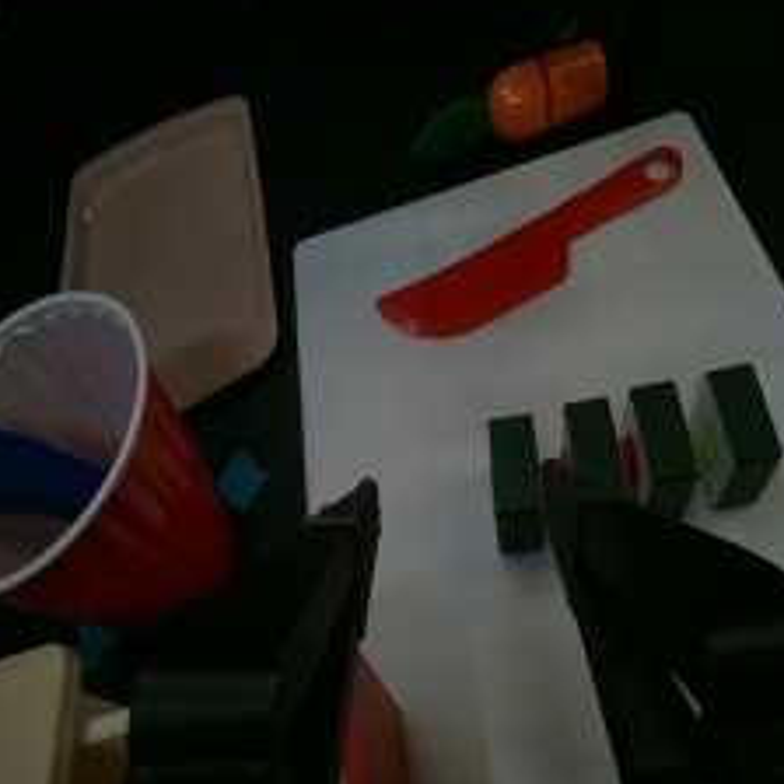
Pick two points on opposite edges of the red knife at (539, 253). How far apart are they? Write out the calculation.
True size ≈ 16.6 cm
Edge pixels: (403, 328), (680, 176)
Size in the image = √((680 - 403)² + (328 - 176)²) = 316 px
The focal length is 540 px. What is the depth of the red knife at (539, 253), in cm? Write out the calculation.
Depth = focal length · true size / size in the image = 540 · 16.6 / 316 = 28.4 cm
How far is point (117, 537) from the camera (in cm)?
17.9
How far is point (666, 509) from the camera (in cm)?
21.3
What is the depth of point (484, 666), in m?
0.219
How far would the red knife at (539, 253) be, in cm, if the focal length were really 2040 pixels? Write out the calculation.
Depth = focal length · true size / size in the image = 2040 · 16.6 / 316 = 107.2 cm
